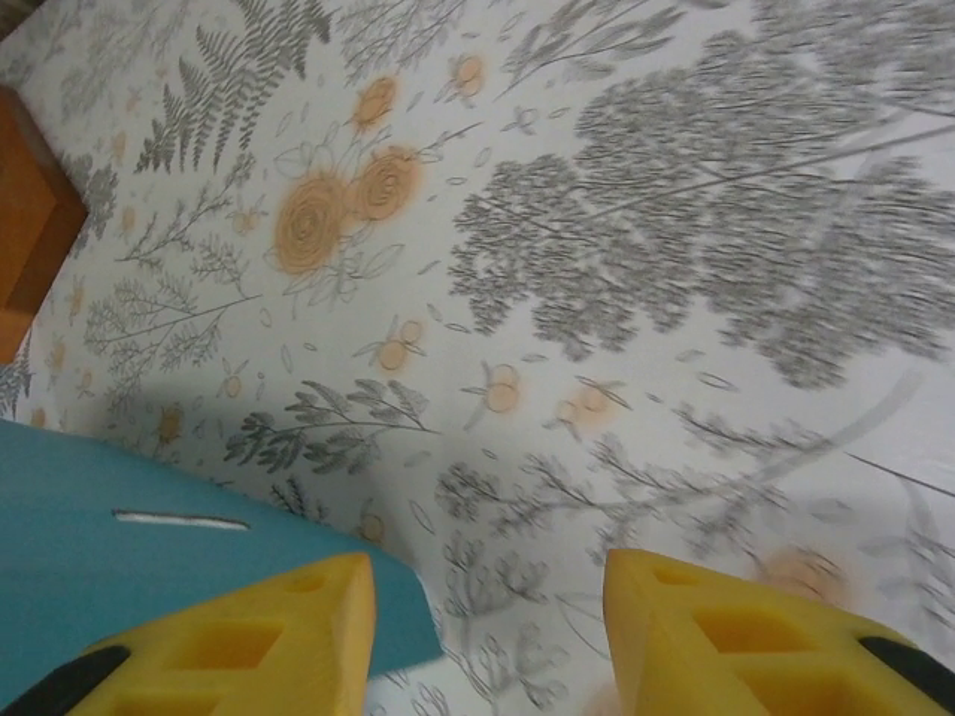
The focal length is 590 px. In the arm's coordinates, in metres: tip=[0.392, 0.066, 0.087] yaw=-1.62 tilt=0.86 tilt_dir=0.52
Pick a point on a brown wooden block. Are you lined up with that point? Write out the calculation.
Brown wooden block: at (41, 208)
Going straight down, the gripper lands at: (633, 548)
Error right in the image ~ -0.344 m
Error up in the image ~ 0.190 m
Image right, in the arm's axes = (cos(yaw), sin(yaw)) = (cos(-1.62), sin(-1.62)) = (-0.049, -0.999)
Image up, in the arm's axes = (-sin(yaw), cos(yaw)) = (0.999, -0.049)
Move = error right * image right + error up * image up = -0.344 * (-0.049, -0.999) + 0.190 * (0.999, -0.049) = (0.207, 0.334) m
Goal = tip + move = (0.392, 0.066) + (0.207, 0.334) = (0.599, 0.400) m
Distance to move = sqrt(0.207**2 + 0.334**2) = 0.393 m
Lined up (within 0.02 m)? 0.393 >= 0.02, so no
